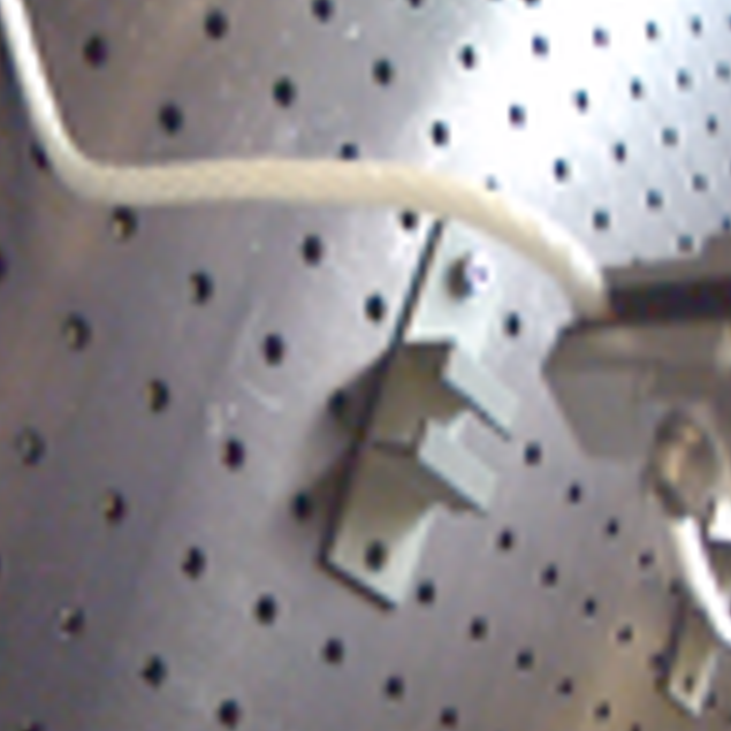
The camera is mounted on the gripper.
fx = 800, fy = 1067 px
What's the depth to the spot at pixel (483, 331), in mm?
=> 256 millimeters
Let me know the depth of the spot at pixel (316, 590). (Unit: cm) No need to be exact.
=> 23 centimeters
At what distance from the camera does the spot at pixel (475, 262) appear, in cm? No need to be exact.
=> 25 centimeters
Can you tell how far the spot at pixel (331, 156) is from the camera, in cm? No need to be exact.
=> 23 centimeters
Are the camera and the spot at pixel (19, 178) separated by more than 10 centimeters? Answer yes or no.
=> Yes
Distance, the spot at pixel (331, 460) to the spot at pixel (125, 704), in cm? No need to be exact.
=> 8 centimeters
